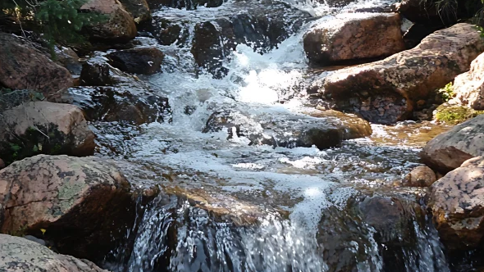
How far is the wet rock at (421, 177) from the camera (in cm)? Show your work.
Opposite edges: (402, 179), (437, 179)
Actual size ~ 34.3 cm
Apparent size = 437 - 402 = 35 px
Focal length ~ 630 px
Distance = focal length * actual size / apparent size = 630 * 34.3 / 35 = 617.4 cm
